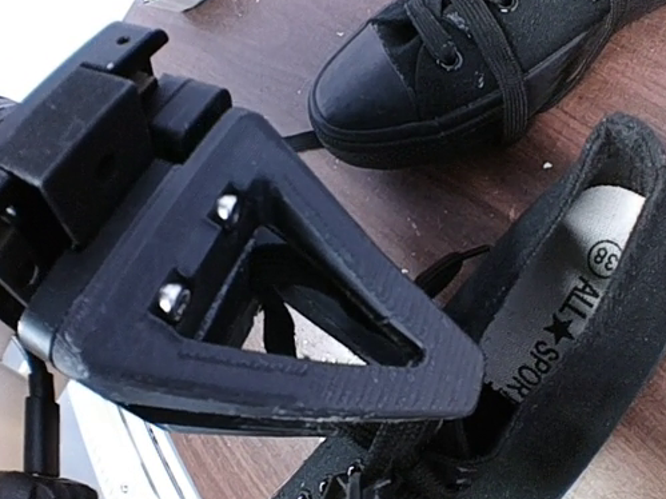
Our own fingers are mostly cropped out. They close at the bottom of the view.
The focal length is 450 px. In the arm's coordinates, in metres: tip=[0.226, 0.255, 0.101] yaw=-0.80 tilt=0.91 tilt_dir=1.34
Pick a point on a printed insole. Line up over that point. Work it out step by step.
Printed insole: pixel (553, 302)
Where the gripper would land: (418, 472)
Error right in the image ≈ 0.033 m
Error up in the image ≈ 0.049 m
Image right, in the arm's axes = (cos(yaw), sin(yaw)) = (cos(-0.80), sin(-0.80)) = (0.697, -0.717)
Image up, in the arm's axes = (-sin(yaw), cos(yaw)) = (0.717, 0.697)
Move = error right × image right + error up × image up = 0.033 × (0.697, -0.717) + 0.049 × (0.717, 0.697) = (0.058, 0.010) m
New position = tip + move = (0.226, 0.255) + (0.058, 0.010) = (0.284, 0.265) m
Length of the move = √(0.058² + 0.010²) = 0.059 m
Lined up to begin with (within 0.02 m)? 0.059 ≥ 0.02, so no
